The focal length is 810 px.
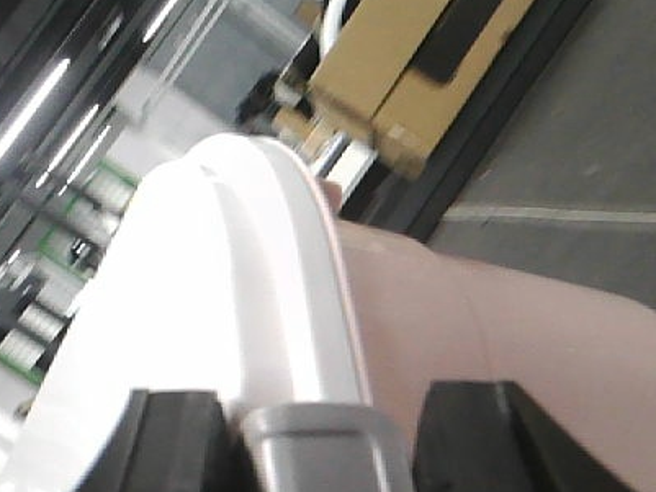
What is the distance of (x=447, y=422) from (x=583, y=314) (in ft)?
0.32

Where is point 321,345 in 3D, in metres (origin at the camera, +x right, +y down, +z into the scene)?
(-0.001, 0.013, 0.104)

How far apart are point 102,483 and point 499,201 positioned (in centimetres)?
106.2

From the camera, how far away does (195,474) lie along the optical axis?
0.09 meters

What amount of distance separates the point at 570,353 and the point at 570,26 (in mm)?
1200

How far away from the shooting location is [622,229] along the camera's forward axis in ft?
2.65

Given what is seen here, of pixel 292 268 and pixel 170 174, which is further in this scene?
pixel 170 174

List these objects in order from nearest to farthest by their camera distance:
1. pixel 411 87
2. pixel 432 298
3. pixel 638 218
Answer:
pixel 432 298 < pixel 638 218 < pixel 411 87

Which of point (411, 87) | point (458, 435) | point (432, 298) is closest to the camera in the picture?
point (458, 435)

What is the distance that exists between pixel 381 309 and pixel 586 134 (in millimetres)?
923

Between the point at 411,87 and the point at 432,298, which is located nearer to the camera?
the point at 432,298

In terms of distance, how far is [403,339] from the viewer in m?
0.13

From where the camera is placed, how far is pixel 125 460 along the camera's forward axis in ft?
0.29

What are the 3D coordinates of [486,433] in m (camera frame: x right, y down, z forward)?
(0.018, 0.021, 0.093)

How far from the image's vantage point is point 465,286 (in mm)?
158

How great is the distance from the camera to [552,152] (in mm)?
1047

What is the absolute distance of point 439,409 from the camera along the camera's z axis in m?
0.10

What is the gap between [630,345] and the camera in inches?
7.01

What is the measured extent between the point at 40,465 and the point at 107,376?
0.03 metres

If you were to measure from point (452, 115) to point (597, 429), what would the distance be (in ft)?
3.78

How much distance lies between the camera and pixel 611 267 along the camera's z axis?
792 mm

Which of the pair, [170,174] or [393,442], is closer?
[393,442]

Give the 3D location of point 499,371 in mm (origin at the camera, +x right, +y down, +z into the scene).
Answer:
(29, 21, 139)
